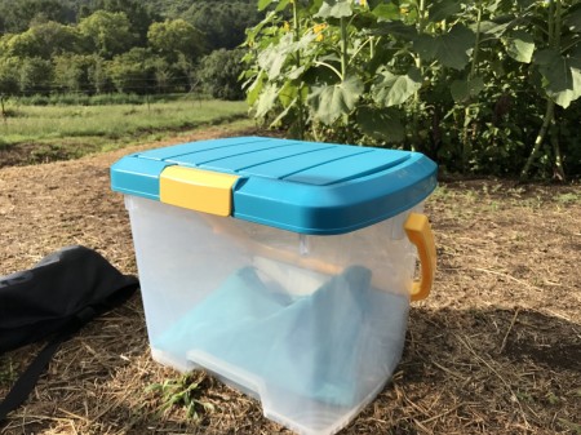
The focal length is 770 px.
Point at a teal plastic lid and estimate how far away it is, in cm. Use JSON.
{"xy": [295, 181], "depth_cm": 87.6}
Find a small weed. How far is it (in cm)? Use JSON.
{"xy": [181, 395], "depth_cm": 101.9}
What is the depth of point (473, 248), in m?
1.42
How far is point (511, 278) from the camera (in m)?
1.30
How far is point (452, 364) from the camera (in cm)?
108.8
